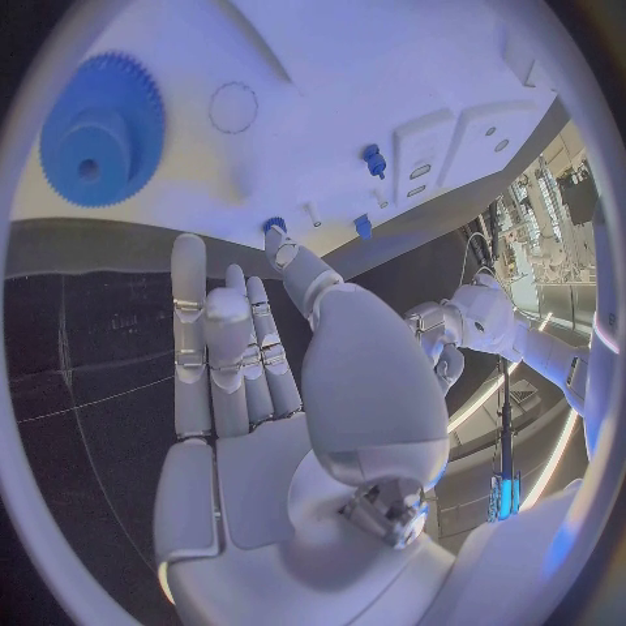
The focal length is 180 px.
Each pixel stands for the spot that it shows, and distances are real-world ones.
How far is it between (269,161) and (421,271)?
2.228 ft

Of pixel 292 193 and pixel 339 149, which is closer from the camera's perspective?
pixel 339 149

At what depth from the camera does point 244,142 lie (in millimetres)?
76

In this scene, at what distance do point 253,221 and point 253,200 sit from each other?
25 millimetres

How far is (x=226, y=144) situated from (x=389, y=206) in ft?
0.68

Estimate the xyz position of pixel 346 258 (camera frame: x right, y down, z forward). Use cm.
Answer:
(8.8, -9.9, 38.6)

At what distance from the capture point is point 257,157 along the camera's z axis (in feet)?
0.29

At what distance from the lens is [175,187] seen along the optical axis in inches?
3.06

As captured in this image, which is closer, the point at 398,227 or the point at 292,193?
the point at 292,193

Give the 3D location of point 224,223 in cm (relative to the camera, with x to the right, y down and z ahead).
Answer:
(-7.0, -6.1, 13.3)

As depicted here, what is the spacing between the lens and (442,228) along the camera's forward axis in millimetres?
407

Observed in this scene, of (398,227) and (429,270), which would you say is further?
(429,270)

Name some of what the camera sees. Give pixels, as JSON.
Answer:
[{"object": "blue gear", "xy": [103, 128]}]

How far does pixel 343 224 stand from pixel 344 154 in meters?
0.11

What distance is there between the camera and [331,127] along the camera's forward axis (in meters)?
0.08

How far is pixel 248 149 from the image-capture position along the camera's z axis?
0.266 feet

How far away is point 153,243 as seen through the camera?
0.348 ft

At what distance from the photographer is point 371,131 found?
0.09 metres
